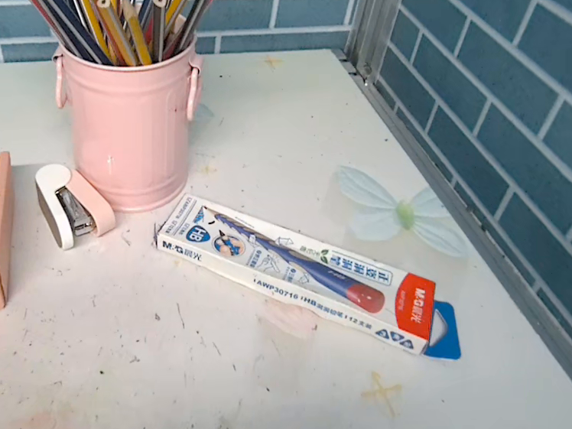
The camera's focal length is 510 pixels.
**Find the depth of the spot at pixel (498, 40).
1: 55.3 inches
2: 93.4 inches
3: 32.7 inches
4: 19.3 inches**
4

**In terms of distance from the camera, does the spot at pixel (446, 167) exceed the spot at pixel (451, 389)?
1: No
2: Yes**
2

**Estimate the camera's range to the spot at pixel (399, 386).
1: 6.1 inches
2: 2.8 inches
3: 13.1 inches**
3

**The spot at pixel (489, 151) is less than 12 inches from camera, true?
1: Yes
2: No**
2

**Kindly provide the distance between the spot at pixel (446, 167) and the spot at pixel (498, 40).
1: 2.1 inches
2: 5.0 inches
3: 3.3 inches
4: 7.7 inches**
2

